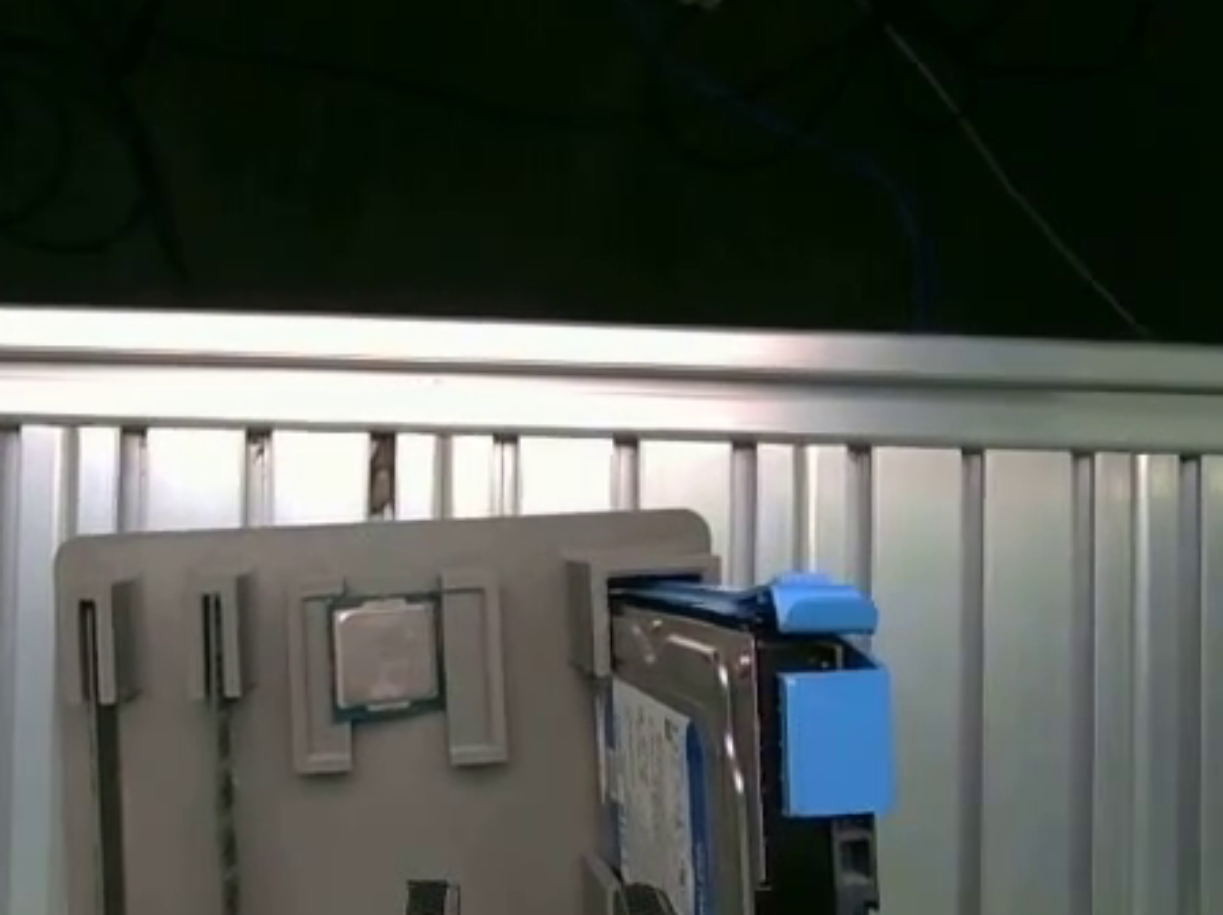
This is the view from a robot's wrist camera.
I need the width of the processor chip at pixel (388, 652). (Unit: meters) 0.032 meters
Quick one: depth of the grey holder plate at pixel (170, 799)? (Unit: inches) 13.1 inches
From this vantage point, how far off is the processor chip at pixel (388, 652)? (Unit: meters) 0.332 meters
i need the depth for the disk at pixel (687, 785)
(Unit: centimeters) 23.8 centimeters
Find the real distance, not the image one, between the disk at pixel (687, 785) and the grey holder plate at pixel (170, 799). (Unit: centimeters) 17.4 centimeters
